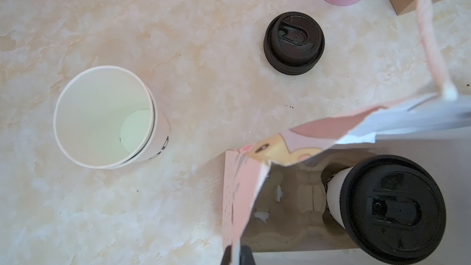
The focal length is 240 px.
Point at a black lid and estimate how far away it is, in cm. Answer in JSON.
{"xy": [295, 36], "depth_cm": 34.3}
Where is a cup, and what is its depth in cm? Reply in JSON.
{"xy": [112, 126], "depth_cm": 29.3}
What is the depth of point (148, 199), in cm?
32.2
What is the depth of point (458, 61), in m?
0.38
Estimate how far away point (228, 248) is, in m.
0.09
